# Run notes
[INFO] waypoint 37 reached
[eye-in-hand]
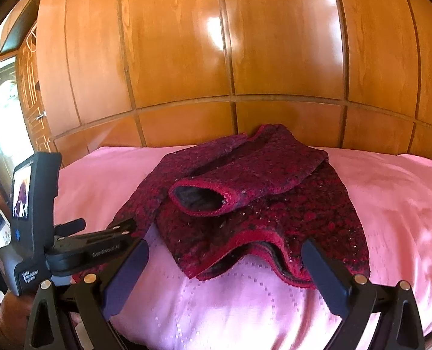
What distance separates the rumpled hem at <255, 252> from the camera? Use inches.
The picture puts the rumpled hem at <255, 252> at a depth of 7 inches.
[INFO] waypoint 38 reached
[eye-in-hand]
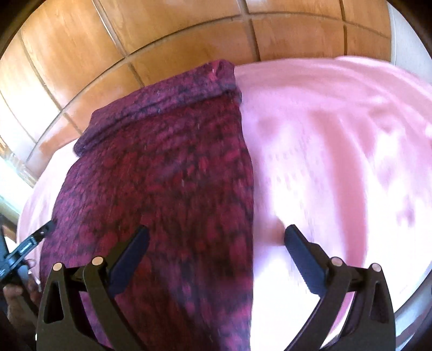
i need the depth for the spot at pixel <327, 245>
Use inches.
Relative to the camera, the spot at pixel <327, 245> sits at a depth of 4 inches.
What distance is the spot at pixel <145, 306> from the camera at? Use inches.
The estimated depth of the spot at pixel <145, 306> from the camera is 3 inches.
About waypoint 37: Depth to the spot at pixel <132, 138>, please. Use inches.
The distance between the camera and the spot at pixel <132, 138> comes out to 30 inches.
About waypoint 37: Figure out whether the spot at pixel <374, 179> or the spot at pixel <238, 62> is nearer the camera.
Of the spot at pixel <238, 62> and the spot at pixel <374, 179>, nearest the camera position is the spot at pixel <374, 179>.
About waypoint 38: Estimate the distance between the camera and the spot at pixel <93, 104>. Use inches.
The depth of the spot at pixel <93, 104> is 18 inches.
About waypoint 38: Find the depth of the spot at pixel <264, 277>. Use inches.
The depth at the spot at pixel <264, 277> is 4 inches.
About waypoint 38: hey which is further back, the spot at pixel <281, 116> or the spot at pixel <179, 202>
Of the spot at pixel <281, 116> and the spot at pixel <179, 202>, the more remote from the camera is the spot at pixel <281, 116>.
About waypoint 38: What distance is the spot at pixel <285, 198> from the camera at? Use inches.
The range from the camera to the spot at pixel <285, 198> is 5 inches.
